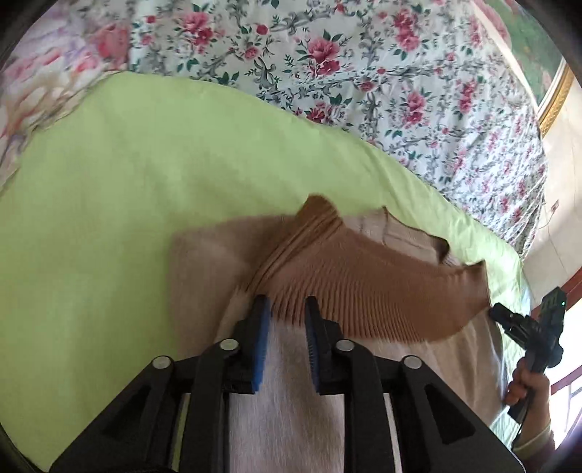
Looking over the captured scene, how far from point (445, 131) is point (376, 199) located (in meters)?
0.18

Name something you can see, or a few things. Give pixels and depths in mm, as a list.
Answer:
- floral quilt (364, 73): 195 mm
- beige knit sweater (204, 262): 131 mm
- green sheet (109, 204): 125 mm
- neckline (407, 237): 241 mm

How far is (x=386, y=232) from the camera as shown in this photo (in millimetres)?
219

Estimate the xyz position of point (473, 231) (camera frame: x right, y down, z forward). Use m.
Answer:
(0.386, -0.027, 0.344)

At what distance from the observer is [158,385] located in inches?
2.13

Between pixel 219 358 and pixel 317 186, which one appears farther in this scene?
pixel 317 186

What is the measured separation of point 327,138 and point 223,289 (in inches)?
8.34

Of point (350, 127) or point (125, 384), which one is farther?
point (350, 127)

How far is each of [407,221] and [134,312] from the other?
0.30 meters

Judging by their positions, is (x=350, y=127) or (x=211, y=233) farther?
(x=350, y=127)

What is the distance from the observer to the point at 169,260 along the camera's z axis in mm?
133

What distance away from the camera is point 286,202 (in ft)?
0.64

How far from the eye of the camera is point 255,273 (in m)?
0.13

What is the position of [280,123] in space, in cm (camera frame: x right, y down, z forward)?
(-0.7, -13.3, 22.2)

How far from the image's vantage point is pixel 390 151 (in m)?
0.29

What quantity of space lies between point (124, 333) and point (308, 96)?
297mm

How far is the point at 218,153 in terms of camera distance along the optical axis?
18.0 cm

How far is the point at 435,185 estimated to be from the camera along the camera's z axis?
0.32 meters
